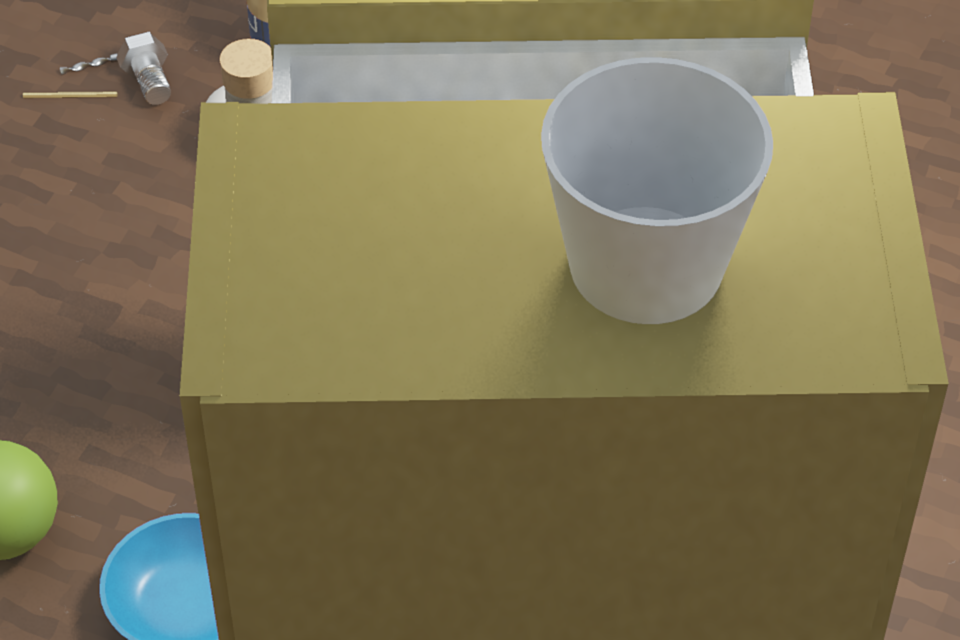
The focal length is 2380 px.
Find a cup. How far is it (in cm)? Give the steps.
Pixel: (653, 170)
Edge pixels: (589, 302), (691, 62)
Span in pixels = sqrt((691 - 589)**2 + (302 - 62)**2) = 261 px
Real span ~ 10.6 cm
Depth = focal length * real span / span in pixels = 2380 * 10.6 / 261 = 96.7 cm
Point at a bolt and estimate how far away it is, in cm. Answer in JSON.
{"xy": [146, 66], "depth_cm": 171.6}
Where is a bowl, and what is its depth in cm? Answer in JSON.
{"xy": [160, 582], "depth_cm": 146.4}
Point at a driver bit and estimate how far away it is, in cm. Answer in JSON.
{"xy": [70, 95], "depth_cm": 172.9}
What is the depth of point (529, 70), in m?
1.15
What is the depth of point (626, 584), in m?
1.06
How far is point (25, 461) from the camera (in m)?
1.45
